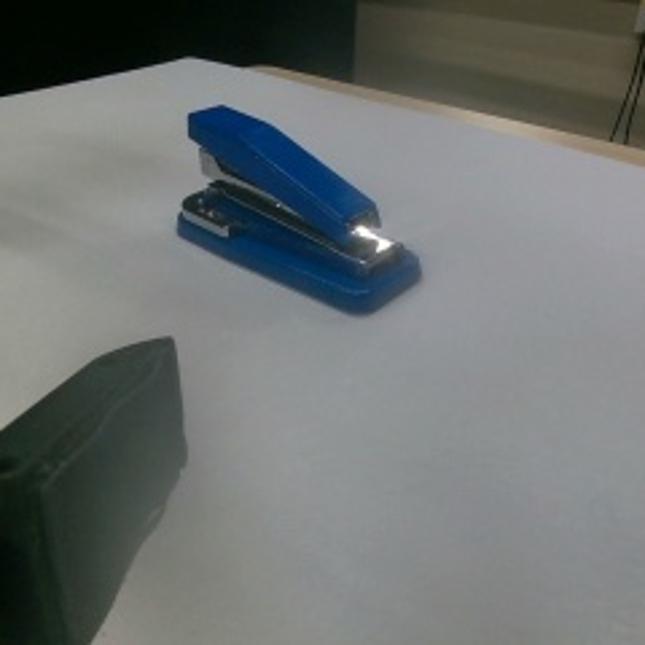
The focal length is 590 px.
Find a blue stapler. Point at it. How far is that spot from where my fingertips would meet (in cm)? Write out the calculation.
Where the fingertips would meet: pixel (440, 356), depth ~ 11.2 cm
Blue stapler: pixel (283, 219), depth ~ 27.8 cm
Forward = object depth - fingertip depth = 27.8 - 11.2 = 16.6 cm
Right of the fingertips ~ -6.1 cm
Down from the fingertips ~ -5.5 cm
Straight-line distance = sqrt(forward**2 + right**2 + down**2) = sqrt(16.6**2 + (-6.1)**2 + (-5.5)**2) = 18.5 cm
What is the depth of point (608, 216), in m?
0.34
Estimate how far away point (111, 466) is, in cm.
7.0
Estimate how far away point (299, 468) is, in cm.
18.6
